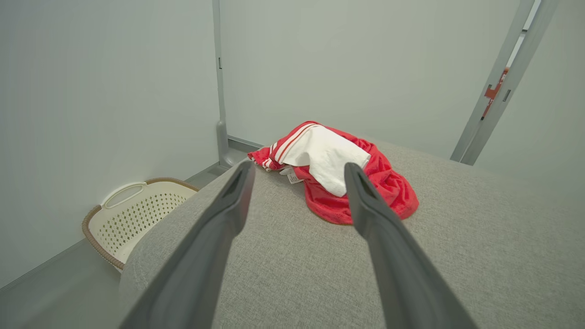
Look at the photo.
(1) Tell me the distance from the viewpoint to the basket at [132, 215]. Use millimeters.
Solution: 615 mm
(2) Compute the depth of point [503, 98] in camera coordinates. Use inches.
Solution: 25.0 in
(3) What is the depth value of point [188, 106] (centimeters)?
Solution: 69.1 cm
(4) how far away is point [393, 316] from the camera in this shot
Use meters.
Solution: 0.057 m
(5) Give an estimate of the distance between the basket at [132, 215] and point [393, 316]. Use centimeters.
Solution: 74.2 cm
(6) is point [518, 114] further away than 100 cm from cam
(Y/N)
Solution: N
